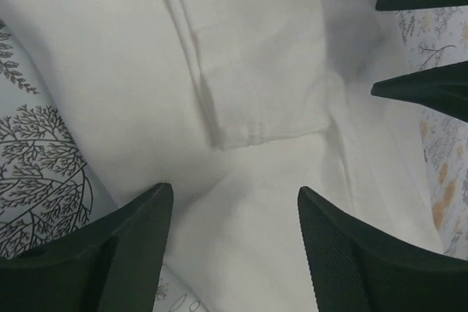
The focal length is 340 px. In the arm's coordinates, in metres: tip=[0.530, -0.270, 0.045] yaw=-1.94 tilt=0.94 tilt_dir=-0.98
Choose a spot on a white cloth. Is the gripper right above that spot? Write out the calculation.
White cloth: pixel (111, 48)
Going straight down, the gripper lands at: (202, 181)
Gap right in the image ≈ -0.043 m
Gap up in the image ≈ 0.061 m
Image right, in the arm's axes = (cos(yaw), sin(yaw)) = (cos(-1.94), sin(-1.94)) = (-0.361, -0.933)
Image up, in the arm's axes = (-sin(yaw), cos(yaw)) = (0.933, -0.361)
Move = gap right × image right + gap up × image up = -0.043 × (-0.361, -0.933) + 0.061 × (0.933, -0.361) = (0.072, 0.018) m
Target = tip + move = (0.530, -0.270) + (0.072, 0.018) = (0.602, -0.252) m
Distance to move = √(0.072² + 0.018²) = 0.074 m
Lined up (within 0.02 m)? 0.074 ≥ 0.02, so no
